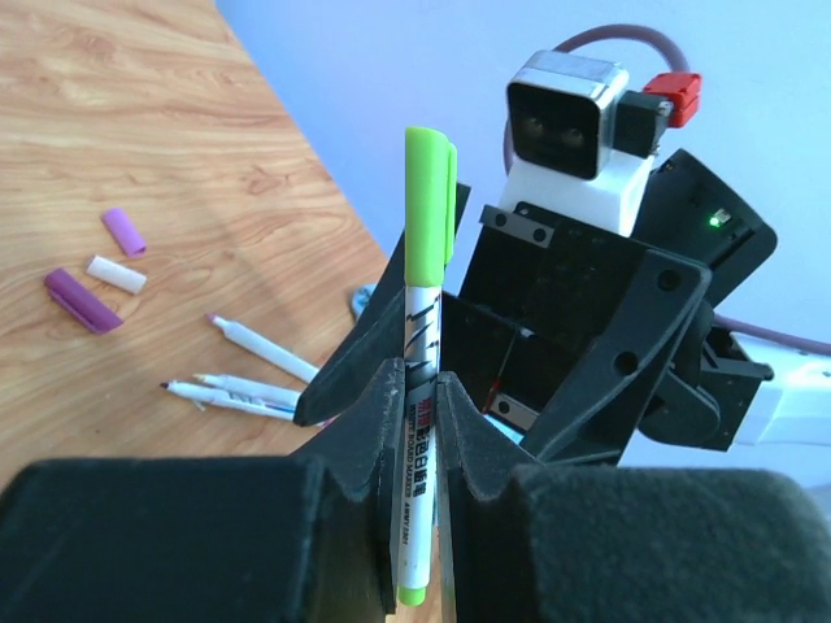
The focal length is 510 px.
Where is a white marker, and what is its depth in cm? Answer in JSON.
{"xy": [235, 331], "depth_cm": 35.3}
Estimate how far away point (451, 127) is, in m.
0.639
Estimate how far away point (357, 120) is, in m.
0.665
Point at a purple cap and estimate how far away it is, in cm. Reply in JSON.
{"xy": [70, 295], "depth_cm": 26.6}
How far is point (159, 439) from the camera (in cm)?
27.5
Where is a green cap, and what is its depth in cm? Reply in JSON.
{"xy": [429, 149], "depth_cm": 12.7}
